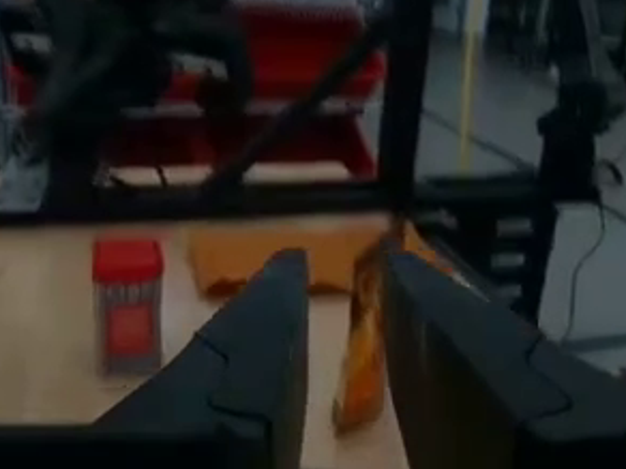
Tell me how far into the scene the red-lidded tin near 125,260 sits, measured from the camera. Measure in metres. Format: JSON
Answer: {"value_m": 0.457}
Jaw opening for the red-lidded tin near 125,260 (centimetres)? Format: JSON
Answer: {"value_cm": 4.0}
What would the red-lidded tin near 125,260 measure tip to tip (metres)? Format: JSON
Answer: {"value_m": 0.090}
